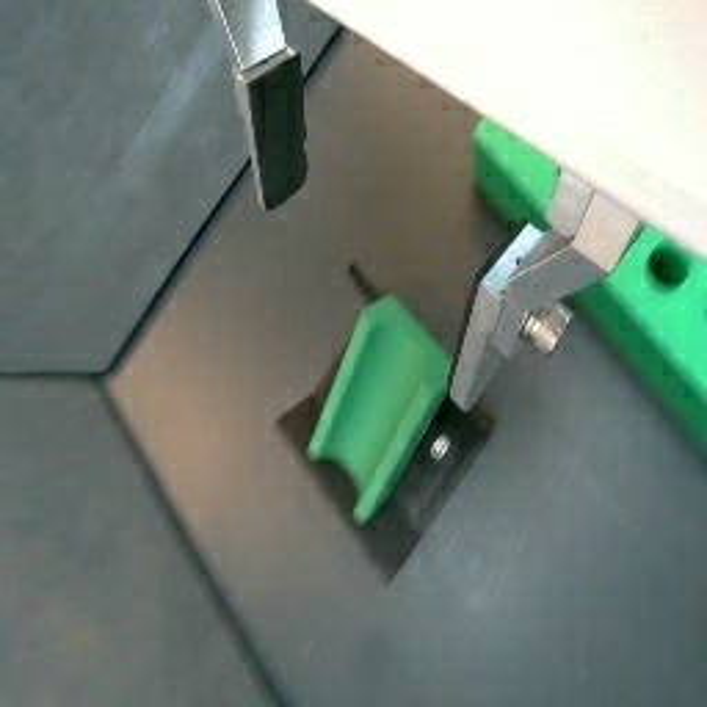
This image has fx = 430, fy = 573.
How far away does the fixture at pixel column 418, row 501 sit from the point where this was shot? Roughly is fine. 319 mm
How do the arch at pixel column 376, row 410 and the surface at column 388, row 294 compare, which is closer to the camera? The arch at pixel column 376, row 410
please estimate depth for the surface at column 70, row 443
Roughly is fine. 384 mm
What distance is the surface at column 241, row 526 from the camera at? Roughly is fine. 363 mm
Judge whether the surface at column 100, row 313 lies more than 300 mm away from the camera. True or false? True
what is distance of the surface at column 608, row 672 to the camera
Roughly is fine. 277 mm
How much farther than the surface at column 415, row 528 is the surface at column 186, row 440 from the camera? Roughly is fine. 73 mm
